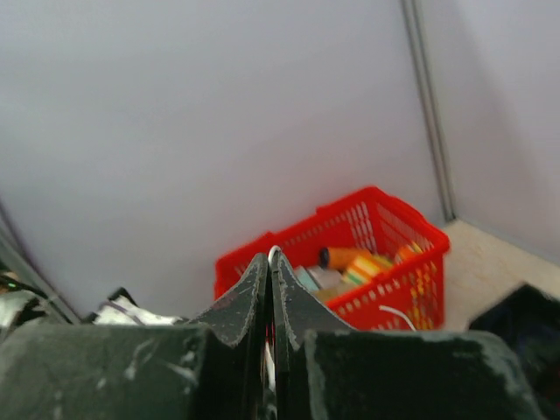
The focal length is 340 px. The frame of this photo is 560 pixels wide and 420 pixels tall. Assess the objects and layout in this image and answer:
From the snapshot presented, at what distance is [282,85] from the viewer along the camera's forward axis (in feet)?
2.508

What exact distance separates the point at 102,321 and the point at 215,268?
0.290 m

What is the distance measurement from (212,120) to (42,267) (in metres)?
0.490

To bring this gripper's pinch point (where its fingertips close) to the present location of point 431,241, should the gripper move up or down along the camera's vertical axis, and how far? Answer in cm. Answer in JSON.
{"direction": "down", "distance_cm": 3.5}

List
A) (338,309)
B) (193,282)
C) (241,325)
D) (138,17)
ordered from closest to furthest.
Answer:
1. (241,325)
2. (338,309)
3. (138,17)
4. (193,282)

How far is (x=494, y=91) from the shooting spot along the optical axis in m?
0.711

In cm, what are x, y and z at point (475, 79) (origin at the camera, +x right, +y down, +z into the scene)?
(42.8, -29.2, 74.1)

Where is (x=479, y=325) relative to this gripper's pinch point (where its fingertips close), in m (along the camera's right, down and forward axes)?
(0.381, 0.193, 0.491)

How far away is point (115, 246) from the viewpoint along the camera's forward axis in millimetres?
774

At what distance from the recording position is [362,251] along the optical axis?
0.877 m

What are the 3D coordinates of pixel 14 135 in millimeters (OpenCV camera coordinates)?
(-504, -148, 643)

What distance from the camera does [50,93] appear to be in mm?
638

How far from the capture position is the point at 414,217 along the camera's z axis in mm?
696

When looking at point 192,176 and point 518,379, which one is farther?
point 192,176

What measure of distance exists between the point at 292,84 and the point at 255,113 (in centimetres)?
10.6

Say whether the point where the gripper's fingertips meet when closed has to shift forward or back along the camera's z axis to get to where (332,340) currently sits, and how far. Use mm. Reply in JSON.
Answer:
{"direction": "back", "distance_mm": 116}

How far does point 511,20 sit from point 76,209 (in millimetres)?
922

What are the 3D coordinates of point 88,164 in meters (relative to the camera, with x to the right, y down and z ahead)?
(-0.392, -0.100, 0.698)

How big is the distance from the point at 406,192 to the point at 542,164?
33.9 centimetres

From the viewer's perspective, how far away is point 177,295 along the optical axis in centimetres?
86.5

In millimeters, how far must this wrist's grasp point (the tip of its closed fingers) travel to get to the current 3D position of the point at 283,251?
731

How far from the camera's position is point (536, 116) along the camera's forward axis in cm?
65.4

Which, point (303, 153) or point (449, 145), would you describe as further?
point (449, 145)

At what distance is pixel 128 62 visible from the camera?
0.658 metres

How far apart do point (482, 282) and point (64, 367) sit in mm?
917

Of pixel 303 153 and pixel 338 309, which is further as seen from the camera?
pixel 303 153

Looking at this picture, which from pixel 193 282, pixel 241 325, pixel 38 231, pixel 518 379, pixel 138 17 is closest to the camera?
pixel 518 379
